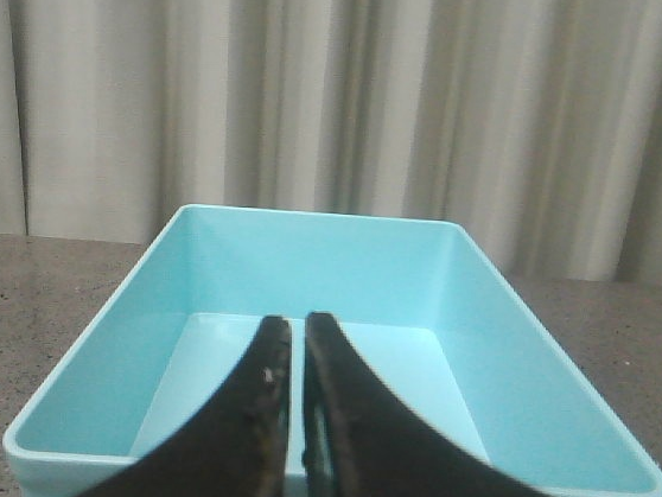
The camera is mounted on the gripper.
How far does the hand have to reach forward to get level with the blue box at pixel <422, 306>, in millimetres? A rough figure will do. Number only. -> 359
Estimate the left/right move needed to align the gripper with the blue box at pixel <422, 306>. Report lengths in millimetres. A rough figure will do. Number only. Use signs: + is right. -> 117
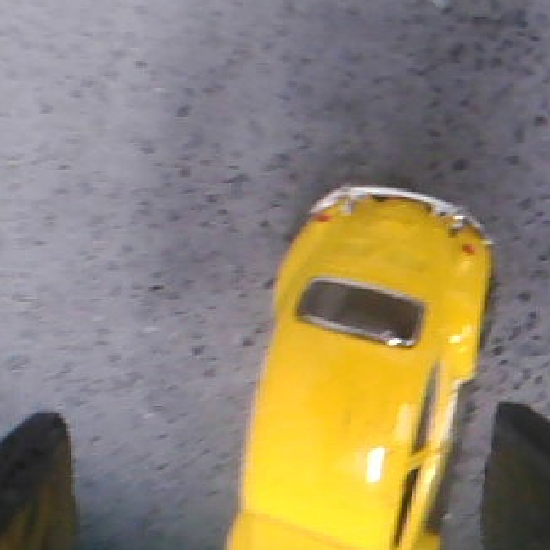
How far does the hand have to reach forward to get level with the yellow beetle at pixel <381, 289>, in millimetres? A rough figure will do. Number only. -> 54
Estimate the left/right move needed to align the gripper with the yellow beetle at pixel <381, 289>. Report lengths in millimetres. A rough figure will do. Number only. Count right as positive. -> 23
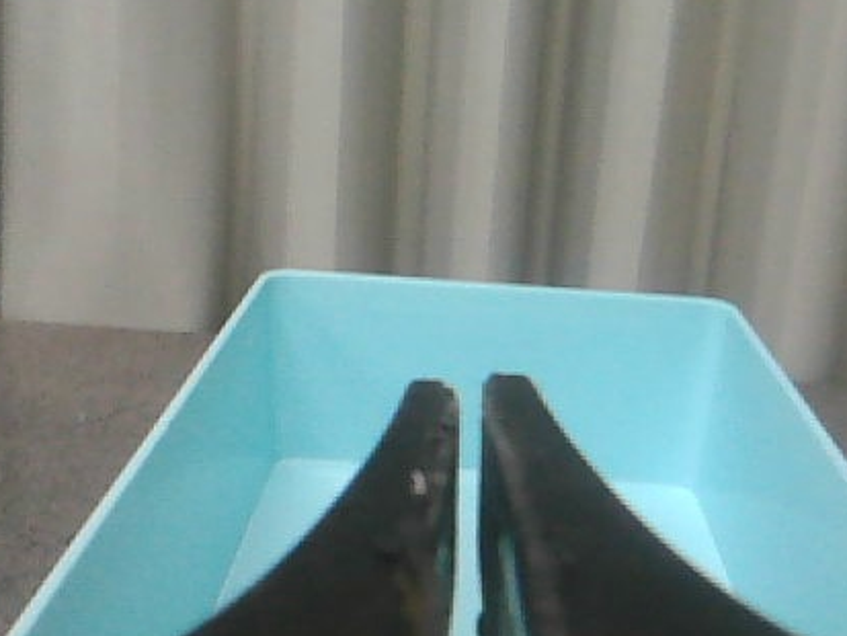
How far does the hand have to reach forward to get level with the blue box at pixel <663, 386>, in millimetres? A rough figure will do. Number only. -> 354
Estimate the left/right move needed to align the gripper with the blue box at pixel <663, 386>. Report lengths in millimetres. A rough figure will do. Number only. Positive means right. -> 106
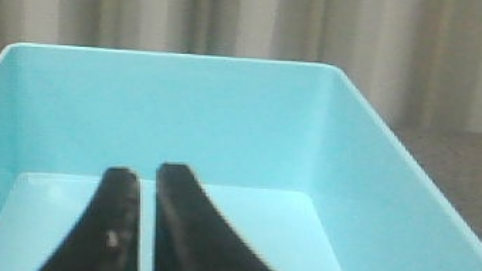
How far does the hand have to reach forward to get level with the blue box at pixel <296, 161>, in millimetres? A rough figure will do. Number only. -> 358
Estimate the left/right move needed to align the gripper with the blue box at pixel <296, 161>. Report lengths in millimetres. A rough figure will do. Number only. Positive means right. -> 117
